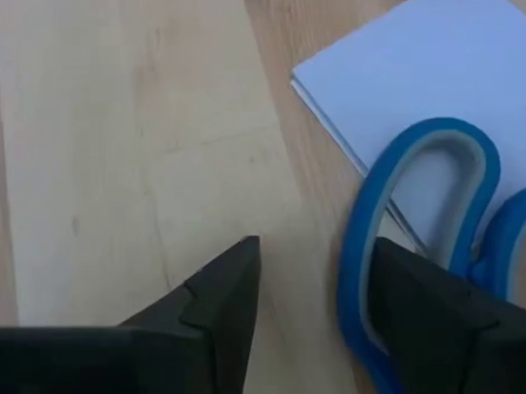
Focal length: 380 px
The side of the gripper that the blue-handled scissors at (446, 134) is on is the right.
